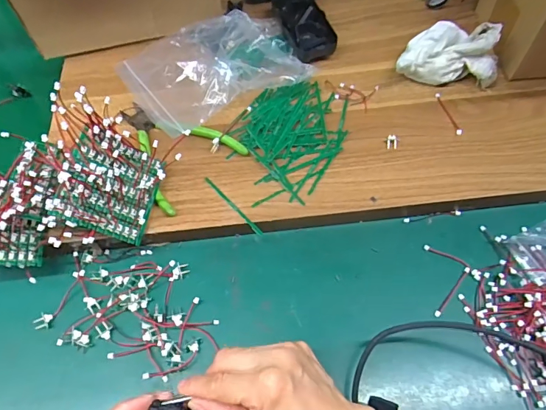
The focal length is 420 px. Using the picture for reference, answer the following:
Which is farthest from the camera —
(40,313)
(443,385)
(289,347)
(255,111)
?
(255,111)

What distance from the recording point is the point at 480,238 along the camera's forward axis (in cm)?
41.0

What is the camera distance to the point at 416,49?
18.20 inches

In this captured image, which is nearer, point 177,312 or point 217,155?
point 177,312

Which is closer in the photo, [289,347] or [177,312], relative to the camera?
[289,347]

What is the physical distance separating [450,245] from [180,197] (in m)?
0.270

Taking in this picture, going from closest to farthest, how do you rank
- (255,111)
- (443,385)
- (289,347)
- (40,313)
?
1. (289,347)
2. (443,385)
3. (40,313)
4. (255,111)

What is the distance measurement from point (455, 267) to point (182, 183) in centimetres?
27.9

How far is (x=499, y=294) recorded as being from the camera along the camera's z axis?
38.4 centimetres

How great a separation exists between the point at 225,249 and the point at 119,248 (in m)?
0.108

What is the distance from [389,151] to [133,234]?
0.878ft

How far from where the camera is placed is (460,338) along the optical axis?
0.367 m

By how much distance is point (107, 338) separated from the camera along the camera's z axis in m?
0.375

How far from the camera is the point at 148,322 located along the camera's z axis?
377 millimetres

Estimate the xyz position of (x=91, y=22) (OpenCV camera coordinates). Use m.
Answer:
(-0.217, -0.217, 0.495)

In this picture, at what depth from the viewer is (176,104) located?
459 millimetres

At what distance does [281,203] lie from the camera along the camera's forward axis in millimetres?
407

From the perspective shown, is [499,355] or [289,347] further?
[499,355]

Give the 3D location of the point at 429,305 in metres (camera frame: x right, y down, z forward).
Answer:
(0.144, 0.093, 0.383)

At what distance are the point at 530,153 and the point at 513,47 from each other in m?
0.119

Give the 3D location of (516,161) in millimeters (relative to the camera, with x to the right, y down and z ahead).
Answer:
(249, -45, 426)

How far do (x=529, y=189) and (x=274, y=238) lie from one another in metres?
0.258

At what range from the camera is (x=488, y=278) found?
1.271 ft
